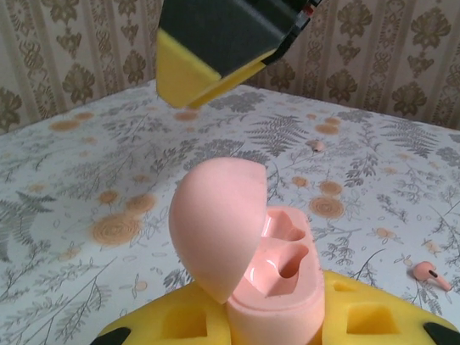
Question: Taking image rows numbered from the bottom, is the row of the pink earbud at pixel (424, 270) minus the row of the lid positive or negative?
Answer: negative

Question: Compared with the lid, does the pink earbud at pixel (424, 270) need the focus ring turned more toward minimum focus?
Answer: no

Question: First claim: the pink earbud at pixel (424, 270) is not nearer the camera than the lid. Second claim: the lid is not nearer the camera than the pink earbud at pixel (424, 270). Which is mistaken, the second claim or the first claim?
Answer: the second claim

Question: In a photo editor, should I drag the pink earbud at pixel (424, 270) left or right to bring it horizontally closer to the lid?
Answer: left

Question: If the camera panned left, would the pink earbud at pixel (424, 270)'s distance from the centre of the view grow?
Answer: yes

